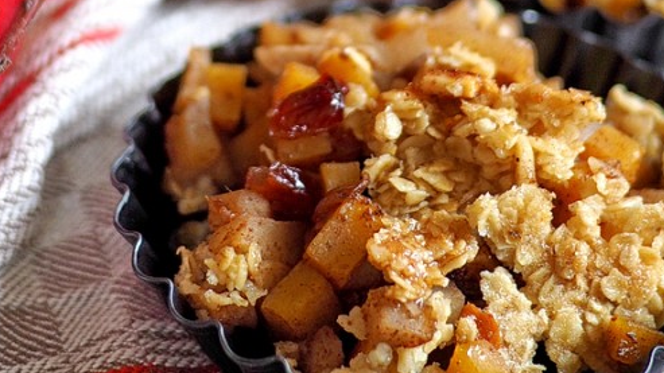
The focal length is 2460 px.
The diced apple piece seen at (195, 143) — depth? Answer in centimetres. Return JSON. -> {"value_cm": 42.6}
